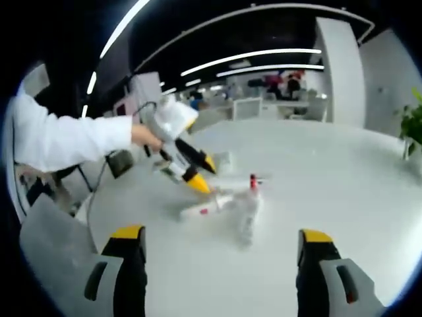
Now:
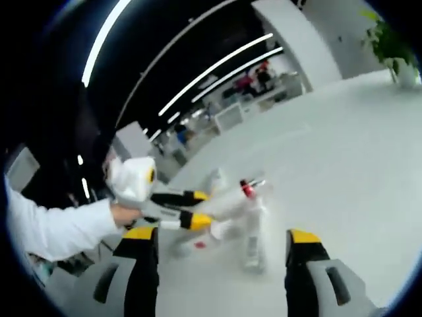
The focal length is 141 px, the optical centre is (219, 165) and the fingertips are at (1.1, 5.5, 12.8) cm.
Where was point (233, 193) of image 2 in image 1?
[241, 181]
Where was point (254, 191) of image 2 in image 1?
[257, 186]
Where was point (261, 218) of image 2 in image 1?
[258, 207]
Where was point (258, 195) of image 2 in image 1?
[258, 189]
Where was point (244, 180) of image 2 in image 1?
[253, 175]
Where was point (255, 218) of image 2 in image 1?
[254, 205]
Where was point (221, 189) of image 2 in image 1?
[229, 173]
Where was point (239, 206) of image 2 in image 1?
[242, 191]
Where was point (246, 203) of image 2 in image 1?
[249, 192]
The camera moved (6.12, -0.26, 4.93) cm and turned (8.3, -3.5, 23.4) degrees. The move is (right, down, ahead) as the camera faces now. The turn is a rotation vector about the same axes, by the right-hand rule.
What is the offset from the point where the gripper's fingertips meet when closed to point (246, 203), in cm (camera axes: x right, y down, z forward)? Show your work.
Same point in image 1: (249, 192)
Lens distortion: small
Without the rotation = (249, 192) rotated by (-8.3, 3.5, -23.4) degrees = (272, 197)
Disparity in x = 272 - 246 = 26 px
Pixels from centre = 272 - 219 = 53 px
Depth = (focal length * move right - pixels from centre * move ahead) / disparity = (141 * 6.12 - 53 * 4.93) / 26 = (862.92 - 261.29) / 26 = 601.63 / 26 = 23.1 cm
Right of the camera: about 4.5 cm
Down from the camera: about 6.5 cm
Offset = (right, down, depth) - fingertips = (4.5, 6.5, 23.1) - (1.1, 5.5, 12.8) = (3.4, 1.0, 10.3) cm
Between the fingers? no
